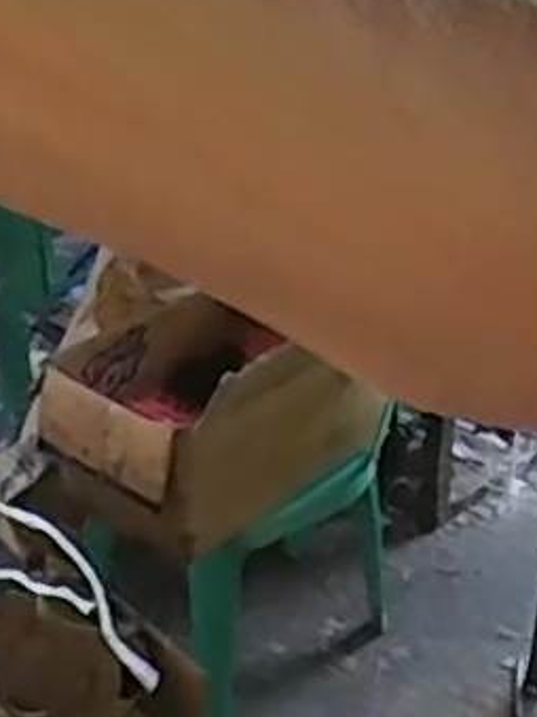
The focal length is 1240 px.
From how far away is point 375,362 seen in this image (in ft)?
0.89

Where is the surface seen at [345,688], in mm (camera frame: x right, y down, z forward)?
(114, 491, 1812)

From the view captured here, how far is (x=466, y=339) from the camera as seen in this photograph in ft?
0.87

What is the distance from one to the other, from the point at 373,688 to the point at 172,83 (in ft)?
5.58

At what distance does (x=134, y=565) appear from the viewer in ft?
5.96

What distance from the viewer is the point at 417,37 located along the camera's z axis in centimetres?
23.0

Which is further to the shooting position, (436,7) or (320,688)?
(320,688)

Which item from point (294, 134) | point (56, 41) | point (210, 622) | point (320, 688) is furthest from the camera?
point (320, 688)

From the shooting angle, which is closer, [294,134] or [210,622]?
[294,134]

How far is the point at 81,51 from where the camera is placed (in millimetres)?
196

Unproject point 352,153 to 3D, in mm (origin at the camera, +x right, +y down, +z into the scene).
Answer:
(15, -37, 224)

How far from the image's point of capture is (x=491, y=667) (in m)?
1.83

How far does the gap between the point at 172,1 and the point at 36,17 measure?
2.3 cm

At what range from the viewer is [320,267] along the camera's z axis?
238 mm

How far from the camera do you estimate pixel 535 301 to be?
0.26 m

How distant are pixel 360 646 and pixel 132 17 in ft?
5.79

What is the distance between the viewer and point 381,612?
191.8cm

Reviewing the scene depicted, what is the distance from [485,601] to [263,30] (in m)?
1.77

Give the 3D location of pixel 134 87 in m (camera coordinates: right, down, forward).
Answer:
(-0.021, -0.043, 0.203)

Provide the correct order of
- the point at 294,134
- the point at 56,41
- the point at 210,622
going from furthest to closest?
the point at 210,622, the point at 294,134, the point at 56,41

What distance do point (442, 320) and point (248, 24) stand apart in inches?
3.07
